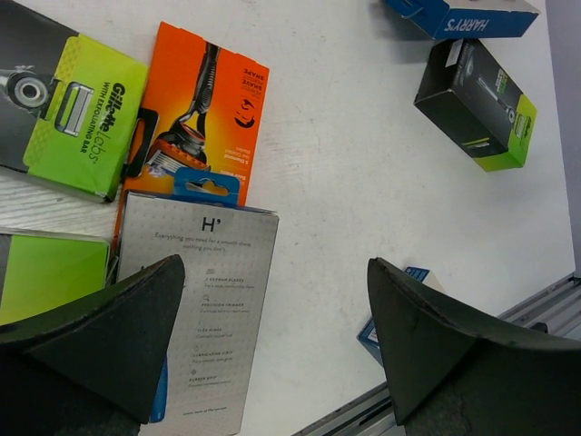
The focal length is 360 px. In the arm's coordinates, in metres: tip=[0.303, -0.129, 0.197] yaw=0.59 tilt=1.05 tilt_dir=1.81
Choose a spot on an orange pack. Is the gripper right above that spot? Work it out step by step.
Orange pack: at (202, 104)
Where the gripper would land: (195, 255)
Offset right in the picture: about 0.011 m
Offset up in the picture: about 0.125 m
Picture right, in the arm's axes = (cos(yaw), sin(yaw)) = (cos(0.59), sin(0.59)) = (0.831, 0.556)
Picture up, in the arm's axes = (-sin(yaw), cos(yaw)) = (-0.556, 0.831)
Move = offset right * picture right + offset up * picture up = 0.011 * (0.831, 0.556) + 0.125 * (-0.556, 0.831) = (-0.060, 0.110) m
Goal = tip + move = (0.303, -0.129) + (-0.060, 0.110) = (0.243, -0.019) m
Distance to move = sqrt((-0.060)^2 + 0.110^2) = 0.125 m
Lined up (within 0.02 m)? 0.125 >= 0.02, so no
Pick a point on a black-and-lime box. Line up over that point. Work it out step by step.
Black-and-lime box: at (71, 91)
Where the gripper would land: (195, 255)
Offset right in the picture: about -0.082 m
Offset up in the picture: about 0.103 m
Picture right, in the arm's axes = (cos(yaw), sin(yaw)) = (cos(0.59), sin(0.59)) = (0.831, 0.556)
Picture up, in the arm's axes = (-sin(yaw), cos(yaw)) = (-0.556, 0.831)
Move = offset right * picture right + offset up * picture up = -0.082 * (0.831, 0.556) + 0.103 * (-0.556, 0.831) = (-0.125, 0.040) m
Goal = tip + move = (0.303, -0.129) + (-0.125, 0.040) = (0.178, -0.089) m
Distance to move = sqrt((-0.125)^2 + 0.040^2) = 0.131 m
Lined up already (within 0.02 m)? 0.131 >= 0.02, so no
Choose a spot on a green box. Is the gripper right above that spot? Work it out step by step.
Green box: at (49, 270)
Where the gripper would land: (195, 255)
Offset right in the picture: about -0.086 m
Offset up in the picture: about -0.008 m
Picture right, in the arm's axes = (cos(yaw), sin(yaw)) = (cos(0.59), sin(0.59)) = (0.831, 0.556)
Picture up, in the arm's axes = (-sin(yaw), cos(yaw)) = (-0.556, 0.831)
Move = offset right * picture right + offset up * picture up = -0.086 * (0.831, 0.556) + (-0.008) * (-0.556, 0.831) = (-0.067, -0.054) m
Goal = tip + move = (0.303, -0.129) + (-0.067, -0.054) = (0.236, -0.183) m
Distance to move = sqrt((-0.067)^2 + (-0.054)^2) = 0.086 m
Lined up (within 0.02 m)? 0.086 >= 0.02, so no
